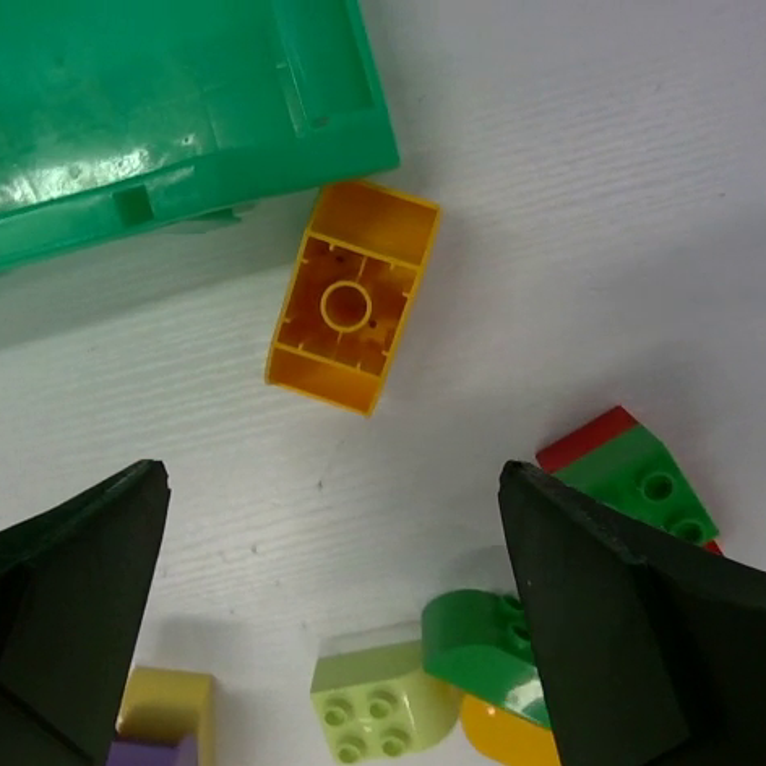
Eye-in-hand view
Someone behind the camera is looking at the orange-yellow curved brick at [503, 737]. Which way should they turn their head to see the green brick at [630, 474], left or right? right
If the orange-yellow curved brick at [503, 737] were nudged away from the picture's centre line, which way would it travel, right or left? right
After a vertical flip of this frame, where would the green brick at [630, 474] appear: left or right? right
